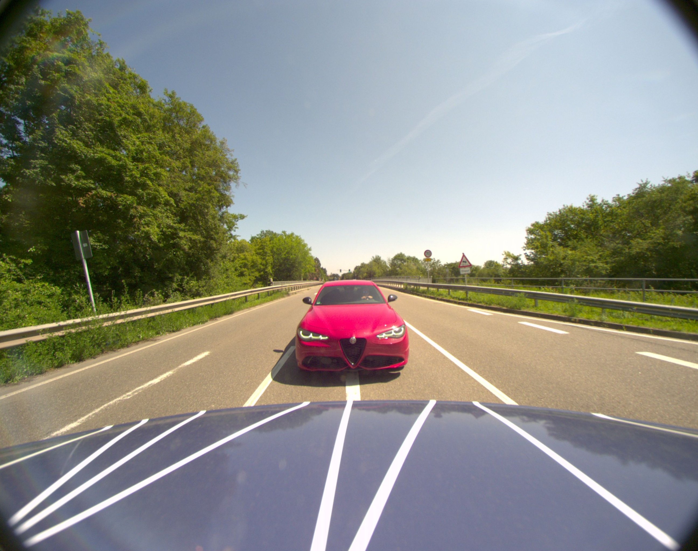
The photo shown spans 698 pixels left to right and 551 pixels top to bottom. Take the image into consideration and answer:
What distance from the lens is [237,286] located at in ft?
56.5

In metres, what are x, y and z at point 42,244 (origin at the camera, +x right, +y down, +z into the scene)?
(-9.38, -1.04, 7.47)

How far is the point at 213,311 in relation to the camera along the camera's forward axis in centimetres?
983

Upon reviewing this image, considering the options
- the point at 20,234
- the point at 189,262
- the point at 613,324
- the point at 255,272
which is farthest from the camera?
the point at 255,272

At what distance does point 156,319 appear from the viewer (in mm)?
6959

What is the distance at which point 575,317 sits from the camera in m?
7.49

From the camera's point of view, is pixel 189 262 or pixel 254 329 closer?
pixel 254 329

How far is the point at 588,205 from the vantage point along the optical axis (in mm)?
25485

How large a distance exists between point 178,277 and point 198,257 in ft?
5.48

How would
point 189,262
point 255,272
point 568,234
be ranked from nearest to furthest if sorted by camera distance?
point 189,262, point 568,234, point 255,272

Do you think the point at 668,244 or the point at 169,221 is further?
the point at 668,244

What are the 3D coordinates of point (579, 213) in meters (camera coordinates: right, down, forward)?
(24.34, -6.86, 26.05)

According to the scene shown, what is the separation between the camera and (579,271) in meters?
21.2

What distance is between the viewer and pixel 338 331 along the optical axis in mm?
3693

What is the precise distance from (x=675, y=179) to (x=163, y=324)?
3961cm

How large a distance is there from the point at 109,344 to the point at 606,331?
12.1 meters

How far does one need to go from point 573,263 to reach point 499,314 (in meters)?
18.2

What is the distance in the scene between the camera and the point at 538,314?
8.66 m

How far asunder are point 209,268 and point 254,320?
21.1 ft

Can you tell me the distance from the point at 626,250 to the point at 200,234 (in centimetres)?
2799

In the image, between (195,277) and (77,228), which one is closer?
(77,228)

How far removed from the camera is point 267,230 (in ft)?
250

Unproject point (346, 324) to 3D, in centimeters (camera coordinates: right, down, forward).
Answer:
(-7, 73, 390)
